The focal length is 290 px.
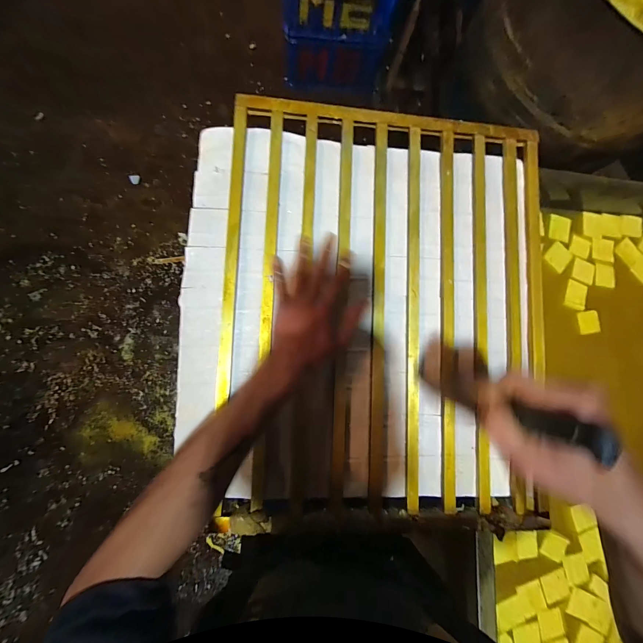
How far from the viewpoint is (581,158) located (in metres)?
0.70

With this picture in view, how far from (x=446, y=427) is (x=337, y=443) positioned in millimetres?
156

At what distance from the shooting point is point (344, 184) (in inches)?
17.01

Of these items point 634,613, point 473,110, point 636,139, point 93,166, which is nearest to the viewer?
point 634,613

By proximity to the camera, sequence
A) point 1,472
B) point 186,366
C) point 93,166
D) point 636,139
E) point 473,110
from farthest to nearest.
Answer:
point 93,166
point 1,472
point 473,110
point 636,139
point 186,366

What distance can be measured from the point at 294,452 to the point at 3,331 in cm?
145.6

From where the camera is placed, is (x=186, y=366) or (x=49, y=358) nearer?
(x=186, y=366)

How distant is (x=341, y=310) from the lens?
361mm

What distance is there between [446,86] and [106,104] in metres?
1.54

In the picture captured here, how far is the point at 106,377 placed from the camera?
4.087 ft

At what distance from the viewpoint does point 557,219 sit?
646mm

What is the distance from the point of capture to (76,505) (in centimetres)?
114.4

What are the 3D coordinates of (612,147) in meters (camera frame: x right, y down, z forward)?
(0.663, -0.396, 0.671)

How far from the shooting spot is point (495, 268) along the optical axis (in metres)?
0.45

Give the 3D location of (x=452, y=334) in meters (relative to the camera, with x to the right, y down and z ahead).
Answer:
(0.188, 0.019, 0.423)

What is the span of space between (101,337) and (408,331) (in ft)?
4.40

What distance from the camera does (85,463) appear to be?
3.907 ft

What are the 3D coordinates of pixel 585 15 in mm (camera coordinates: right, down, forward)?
(471, -546, 525)

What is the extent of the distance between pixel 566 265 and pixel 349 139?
55.7 centimetres

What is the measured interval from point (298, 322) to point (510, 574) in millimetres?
642

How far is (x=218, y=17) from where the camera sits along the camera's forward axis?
1.52 m

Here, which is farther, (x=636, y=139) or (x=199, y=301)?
(x=636, y=139)

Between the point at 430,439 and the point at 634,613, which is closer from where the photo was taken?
the point at 634,613
